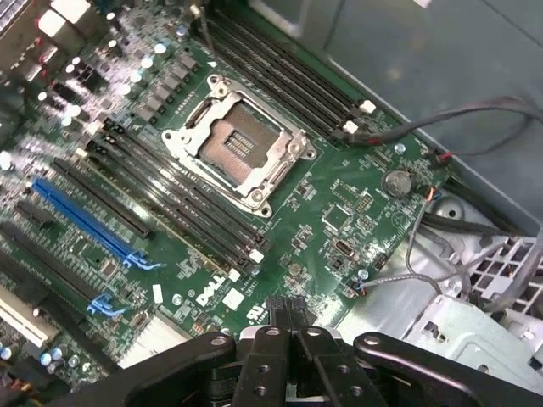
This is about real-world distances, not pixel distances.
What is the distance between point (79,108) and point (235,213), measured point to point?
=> 14.1 centimeters
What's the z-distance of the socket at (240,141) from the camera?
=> 25.5 centimeters
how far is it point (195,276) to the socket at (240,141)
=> 10.8 centimeters
